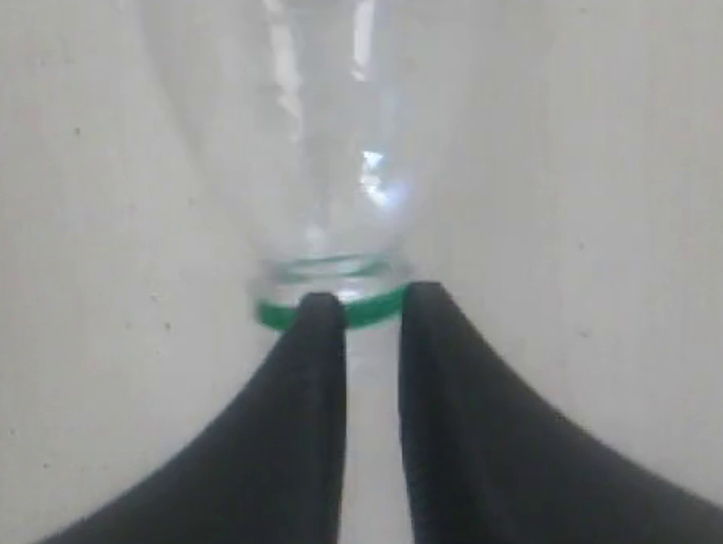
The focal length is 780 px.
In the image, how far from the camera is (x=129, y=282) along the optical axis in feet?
0.742

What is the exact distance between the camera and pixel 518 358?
181 mm

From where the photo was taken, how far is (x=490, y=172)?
172 mm

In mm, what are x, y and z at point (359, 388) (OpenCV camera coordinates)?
(0, 29, 201)

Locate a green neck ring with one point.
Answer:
[374,309]

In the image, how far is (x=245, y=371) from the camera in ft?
0.709

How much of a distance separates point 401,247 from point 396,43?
0.048 metres

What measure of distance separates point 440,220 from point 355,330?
3.7 cm

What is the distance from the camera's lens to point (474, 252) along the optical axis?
178 mm

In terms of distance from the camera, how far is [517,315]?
0.178 meters

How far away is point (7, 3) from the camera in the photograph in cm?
21.9

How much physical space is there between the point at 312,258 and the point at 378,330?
0.024 m

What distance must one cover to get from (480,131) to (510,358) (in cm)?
5.2

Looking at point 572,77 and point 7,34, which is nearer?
point 572,77

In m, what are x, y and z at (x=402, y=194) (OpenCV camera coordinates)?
(0.010, -0.018, 0.182)

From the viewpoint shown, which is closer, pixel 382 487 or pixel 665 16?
pixel 665 16

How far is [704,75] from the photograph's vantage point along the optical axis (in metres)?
0.148
